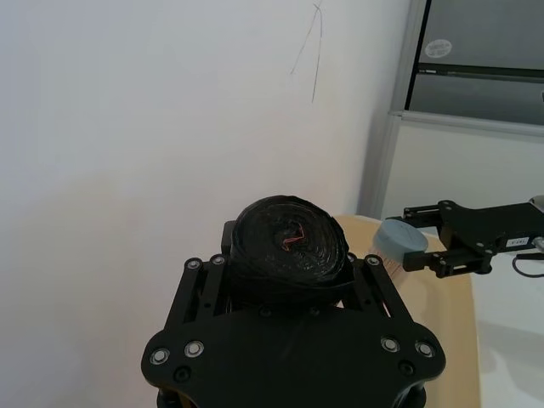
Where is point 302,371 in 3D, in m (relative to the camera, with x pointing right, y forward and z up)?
(0.010, 0.104, -0.052)

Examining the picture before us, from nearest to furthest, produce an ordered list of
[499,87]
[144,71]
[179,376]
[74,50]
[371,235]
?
[179,376], [74,50], [144,71], [371,235], [499,87]

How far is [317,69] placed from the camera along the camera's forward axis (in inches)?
18.08

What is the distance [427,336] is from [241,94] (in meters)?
0.252

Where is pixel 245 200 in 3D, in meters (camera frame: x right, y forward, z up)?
(-0.027, 0.349, 0.005)

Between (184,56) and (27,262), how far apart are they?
15.7 cm

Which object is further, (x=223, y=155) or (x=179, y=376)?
(x=223, y=155)

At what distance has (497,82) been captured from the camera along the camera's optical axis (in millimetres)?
1060

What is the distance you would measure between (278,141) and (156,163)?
0.194 metres

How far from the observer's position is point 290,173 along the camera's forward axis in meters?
0.448

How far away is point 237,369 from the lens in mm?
104

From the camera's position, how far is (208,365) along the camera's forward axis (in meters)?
0.105

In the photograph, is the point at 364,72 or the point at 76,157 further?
the point at 364,72

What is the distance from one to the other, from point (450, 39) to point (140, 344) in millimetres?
1248

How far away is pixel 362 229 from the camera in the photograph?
633 millimetres

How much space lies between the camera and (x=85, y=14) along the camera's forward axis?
16.1cm

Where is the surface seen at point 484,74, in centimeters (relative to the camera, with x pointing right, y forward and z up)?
(68.7, 106.8, 42.3)

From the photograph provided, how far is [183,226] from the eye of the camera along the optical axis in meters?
0.265

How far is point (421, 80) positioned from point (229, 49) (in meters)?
1.057

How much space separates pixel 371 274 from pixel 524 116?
1.226 meters

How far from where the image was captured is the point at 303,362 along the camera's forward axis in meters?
0.106

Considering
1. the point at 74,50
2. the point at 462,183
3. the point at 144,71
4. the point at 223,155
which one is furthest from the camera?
the point at 462,183

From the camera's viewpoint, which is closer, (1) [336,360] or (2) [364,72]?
(1) [336,360]
